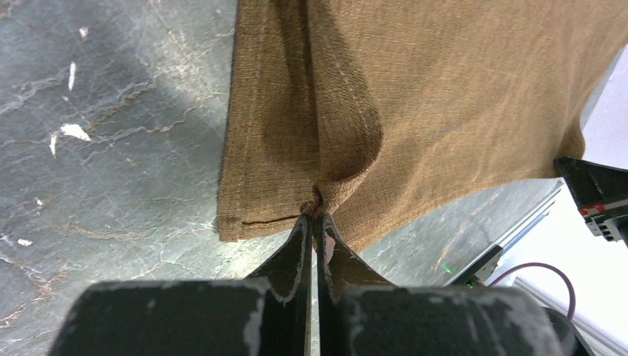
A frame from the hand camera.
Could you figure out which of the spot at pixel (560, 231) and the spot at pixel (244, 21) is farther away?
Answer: The spot at pixel (560, 231)
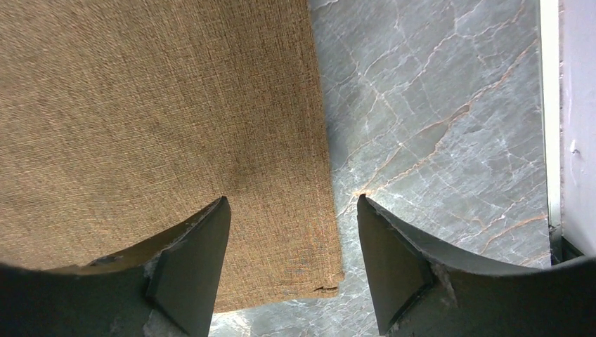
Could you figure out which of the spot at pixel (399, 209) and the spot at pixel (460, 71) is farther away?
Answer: The spot at pixel (399, 209)
